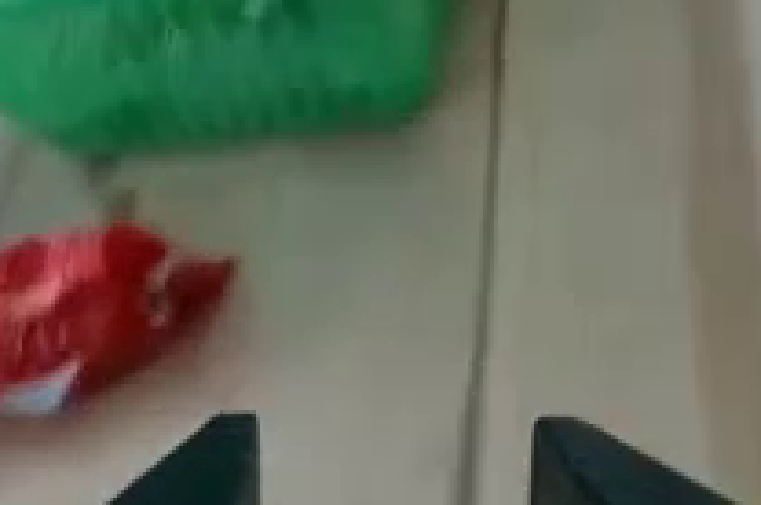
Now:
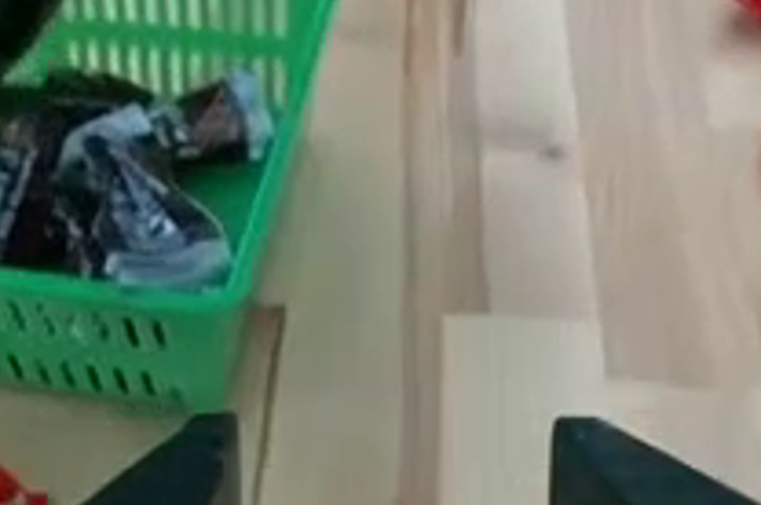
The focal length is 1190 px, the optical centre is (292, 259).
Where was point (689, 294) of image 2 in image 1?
out of view
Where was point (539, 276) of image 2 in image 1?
out of view
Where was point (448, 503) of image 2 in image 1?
out of view
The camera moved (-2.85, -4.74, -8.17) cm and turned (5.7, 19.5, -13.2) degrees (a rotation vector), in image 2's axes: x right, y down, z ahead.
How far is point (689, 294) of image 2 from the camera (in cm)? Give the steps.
Match in image 1: out of view, so can't triangulate
Depth ≈ 33.5 cm
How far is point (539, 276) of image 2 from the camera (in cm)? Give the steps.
Match in image 1: out of view, so can't triangulate
Depth ≈ 34.1 cm
